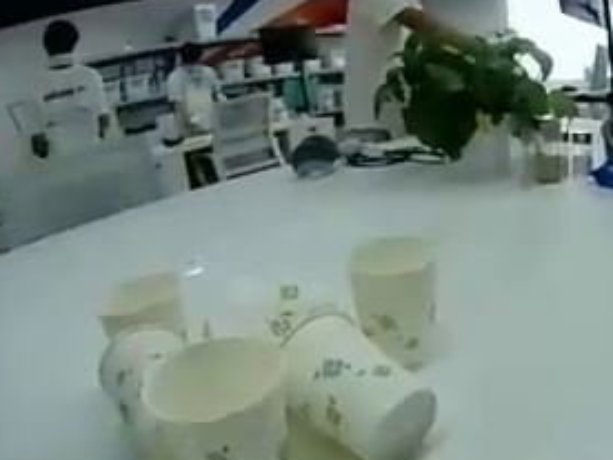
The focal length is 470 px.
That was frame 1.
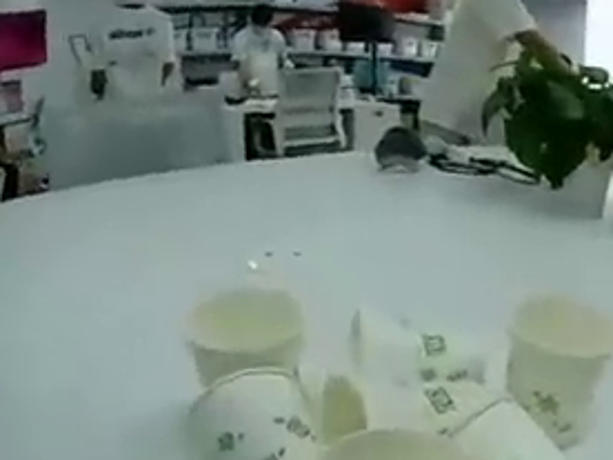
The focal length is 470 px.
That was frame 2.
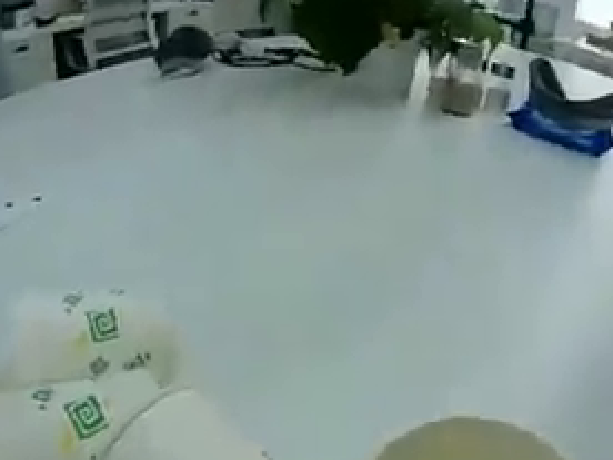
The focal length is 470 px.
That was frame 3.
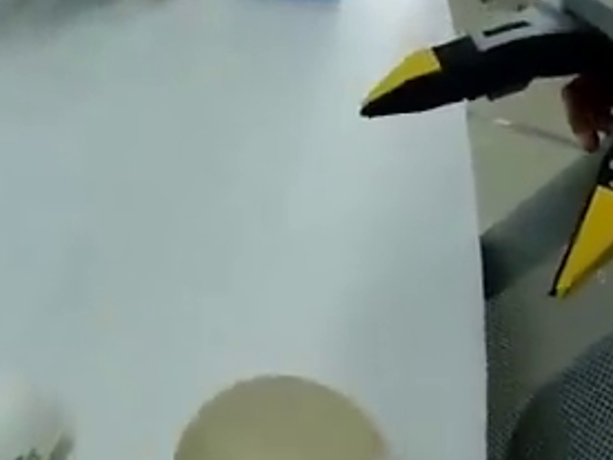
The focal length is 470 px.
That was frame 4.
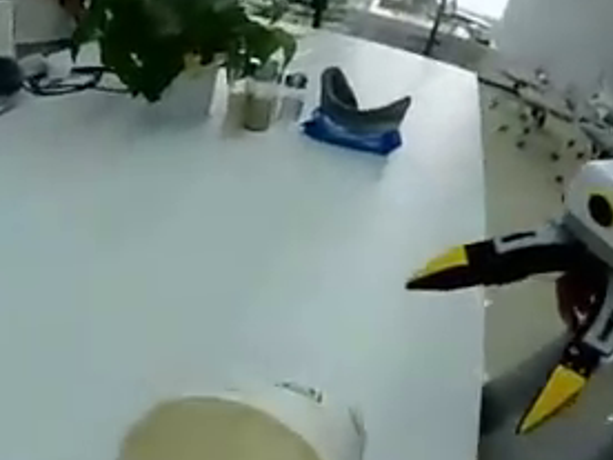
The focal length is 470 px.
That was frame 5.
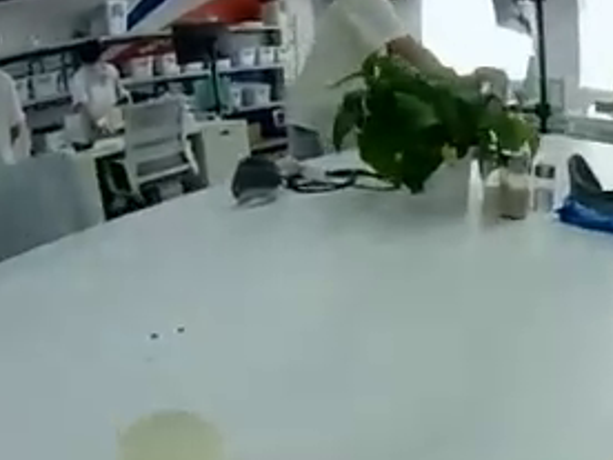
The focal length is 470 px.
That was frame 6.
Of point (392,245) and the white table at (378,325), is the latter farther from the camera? No
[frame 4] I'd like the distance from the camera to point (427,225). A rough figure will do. 14 in
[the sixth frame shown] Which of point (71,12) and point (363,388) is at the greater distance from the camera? Point (71,12)
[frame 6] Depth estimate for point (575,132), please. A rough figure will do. 122 in
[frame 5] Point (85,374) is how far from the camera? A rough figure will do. 14 in
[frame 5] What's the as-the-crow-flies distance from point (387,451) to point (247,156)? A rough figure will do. 20 in
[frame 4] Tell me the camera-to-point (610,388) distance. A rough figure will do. 9 in
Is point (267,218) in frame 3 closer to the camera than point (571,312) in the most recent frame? Yes
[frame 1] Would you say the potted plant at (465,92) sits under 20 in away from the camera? No
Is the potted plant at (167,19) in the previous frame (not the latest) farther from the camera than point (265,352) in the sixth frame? Yes
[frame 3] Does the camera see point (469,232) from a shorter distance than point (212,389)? No
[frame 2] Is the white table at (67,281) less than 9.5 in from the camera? No
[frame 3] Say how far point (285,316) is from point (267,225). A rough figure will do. 5 in
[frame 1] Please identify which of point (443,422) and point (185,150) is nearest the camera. Point (443,422)
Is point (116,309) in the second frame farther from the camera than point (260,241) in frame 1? No
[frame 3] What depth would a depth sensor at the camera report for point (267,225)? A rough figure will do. 16 in
